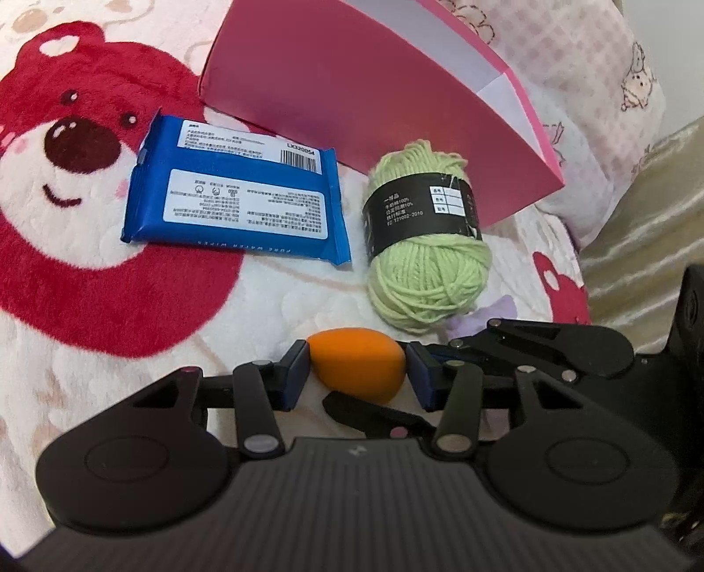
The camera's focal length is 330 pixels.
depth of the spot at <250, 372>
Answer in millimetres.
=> 93 millimetres
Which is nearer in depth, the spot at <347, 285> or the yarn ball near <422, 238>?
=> the yarn ball near <422, 238>
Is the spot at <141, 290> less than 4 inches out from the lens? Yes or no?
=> no
